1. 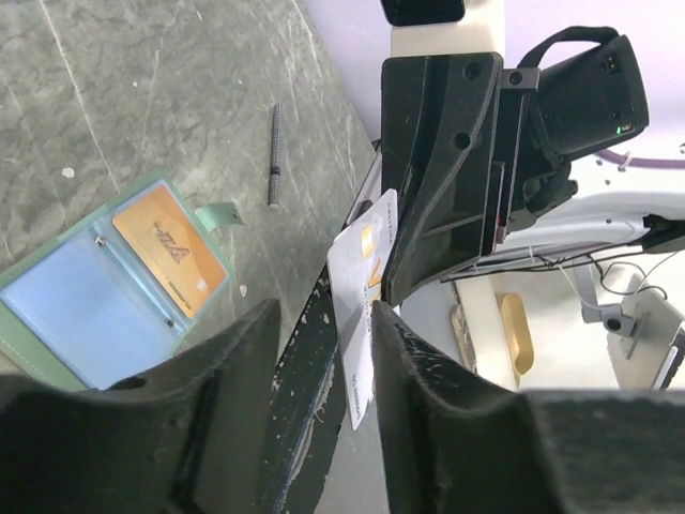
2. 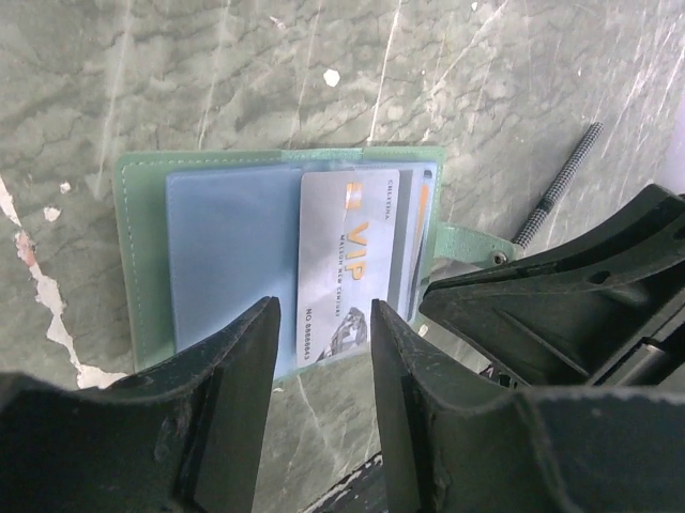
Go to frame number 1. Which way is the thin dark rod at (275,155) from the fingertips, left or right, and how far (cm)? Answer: left: 7.5
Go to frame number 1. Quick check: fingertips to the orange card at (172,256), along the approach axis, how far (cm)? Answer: 11.0
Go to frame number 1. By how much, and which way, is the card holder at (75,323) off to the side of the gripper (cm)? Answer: left: 15.4
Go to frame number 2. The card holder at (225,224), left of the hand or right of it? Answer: left
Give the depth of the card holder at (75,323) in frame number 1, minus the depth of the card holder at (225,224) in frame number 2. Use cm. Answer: 9.1
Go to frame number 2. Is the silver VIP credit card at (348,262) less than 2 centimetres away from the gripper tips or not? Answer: no
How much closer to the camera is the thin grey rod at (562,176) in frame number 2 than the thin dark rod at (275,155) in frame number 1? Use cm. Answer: 13.2
